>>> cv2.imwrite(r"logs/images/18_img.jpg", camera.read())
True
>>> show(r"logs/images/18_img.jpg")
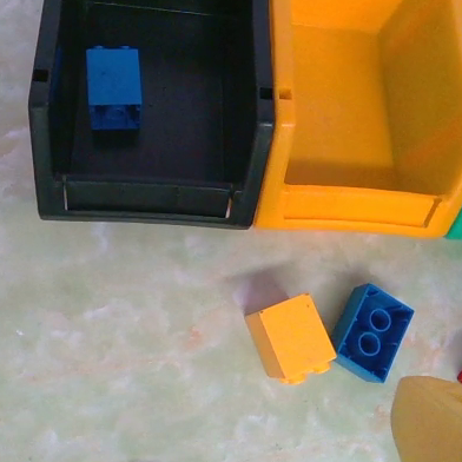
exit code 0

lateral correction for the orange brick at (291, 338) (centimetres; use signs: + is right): +5.4
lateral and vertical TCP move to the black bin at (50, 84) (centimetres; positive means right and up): [-6.9, +2.3]
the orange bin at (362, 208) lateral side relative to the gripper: right
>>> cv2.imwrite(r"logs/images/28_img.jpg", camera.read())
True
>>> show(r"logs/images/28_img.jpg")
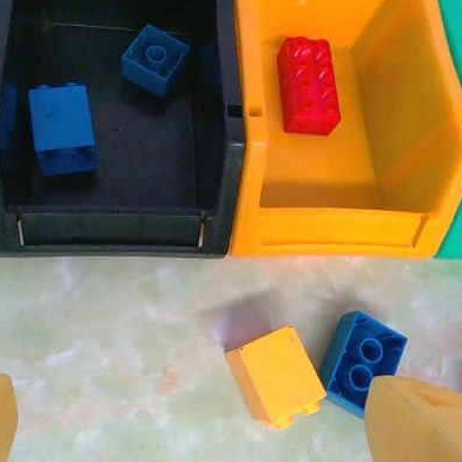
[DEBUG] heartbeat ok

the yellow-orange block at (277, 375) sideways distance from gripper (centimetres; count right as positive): +4.2
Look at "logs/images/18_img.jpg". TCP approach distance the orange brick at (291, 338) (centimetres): 12.0
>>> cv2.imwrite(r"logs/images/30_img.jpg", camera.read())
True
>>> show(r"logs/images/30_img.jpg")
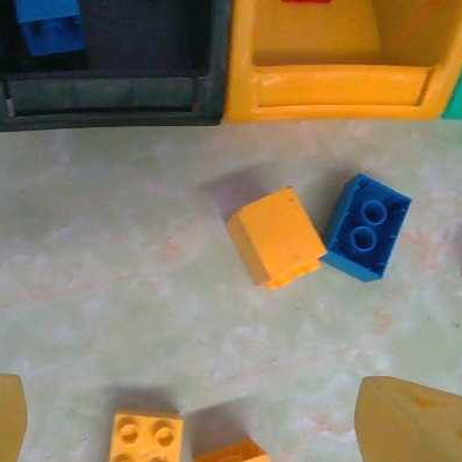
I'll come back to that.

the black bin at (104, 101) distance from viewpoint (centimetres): 23.0
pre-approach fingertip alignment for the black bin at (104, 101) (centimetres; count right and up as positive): [-4.4, +1.4]
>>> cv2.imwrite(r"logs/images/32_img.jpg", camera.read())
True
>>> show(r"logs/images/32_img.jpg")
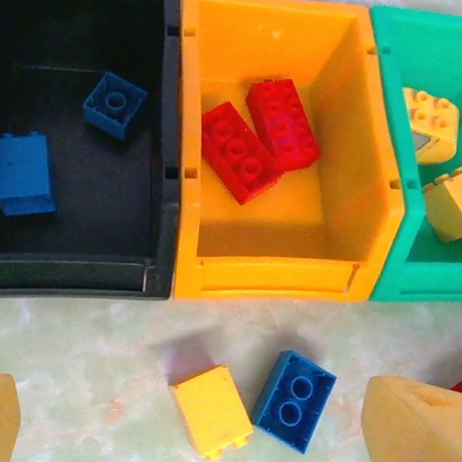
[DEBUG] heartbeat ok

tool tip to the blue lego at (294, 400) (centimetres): 20.0
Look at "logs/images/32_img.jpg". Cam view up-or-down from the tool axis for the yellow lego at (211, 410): down
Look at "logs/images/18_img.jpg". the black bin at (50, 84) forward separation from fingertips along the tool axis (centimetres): 15.6
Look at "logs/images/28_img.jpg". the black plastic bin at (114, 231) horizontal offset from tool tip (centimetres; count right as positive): -3.9
